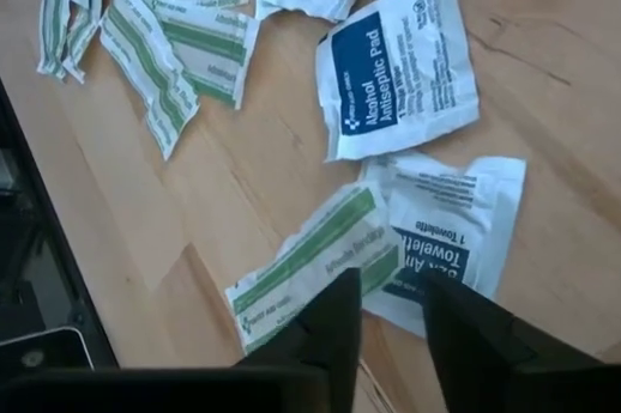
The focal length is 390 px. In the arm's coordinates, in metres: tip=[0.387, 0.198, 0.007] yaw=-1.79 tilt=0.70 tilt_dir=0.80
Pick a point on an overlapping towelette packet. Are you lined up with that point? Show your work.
Overlapping towelette packet: pixel (454, 228)
Spot straight below the gripper: (413, 276)
Offset right in the picture: about 0.012 m
Offset up in the picture: about 0.015 m
Picture right, in the arm's axes = (cos(yaw), sin(yaw)) = (cos(-1.79), sin(-1.79)) = (-0.217, -0.976)
Picture up, in the arm's axes = (-sin(yaw), cos(yaw)) = (0.976, -0.217)
Move = offset right * picture right + offset up * picture up = 0.012 * (-0.217, -0.976) + 0.015 * (0.976, -0.217) = (0.012, -0.015) m
Goal = tip + move = (0.387, 0.198) + (0.012, -0.015) = (0.399, 0.183) m
Length of the move = sqrt(0.012^2 + (-0.015)^2) = 0.019 m
Lined up (within 0.02 m)? 0.019 < 0.02, so yes
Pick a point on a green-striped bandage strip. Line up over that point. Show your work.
Green-striped bandage strip: pixel (318, 266)
Spot straight below the gripper: (413, 276)
Offset right in the picture: about -0.038 m
Offset up in the picture: about 0.000 m
Picture right, in the arm's axes = (cos(yaw), sin(yaw)) = (cos(-1.79), sin(-1.79)) = (-0.217, -0.976)
Picture up, in the arm's axes = (-sin(yaw), cos(yaw)) = (0.976, -0.217)
Move = offset right * picture right + offset up * picture up = -0.038 * (-0.217, -0.976) + 0.000 * (0.976, -0.217) = (0.008, 0.037) m
Goal = tip + move = (0.387, 0.198) + (0.008, 0.037) = (0.395, 0.235) m
Length of the move = sqrt(0.008^2 + 0.037^2) = 0.038 m
Lined up before the move (within 0.02 m)? 0.038 >= 0.02, so no
